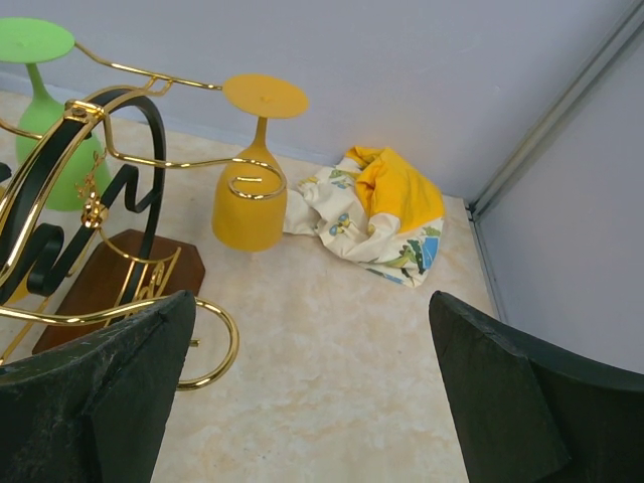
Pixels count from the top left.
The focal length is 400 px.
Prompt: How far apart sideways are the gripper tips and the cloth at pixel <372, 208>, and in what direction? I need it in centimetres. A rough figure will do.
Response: Right: 8 cm

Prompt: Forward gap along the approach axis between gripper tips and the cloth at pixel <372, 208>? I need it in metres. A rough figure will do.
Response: 0.33 m

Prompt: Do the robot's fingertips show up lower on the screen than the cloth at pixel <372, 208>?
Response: Yes

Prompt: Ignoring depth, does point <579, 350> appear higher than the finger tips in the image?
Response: No

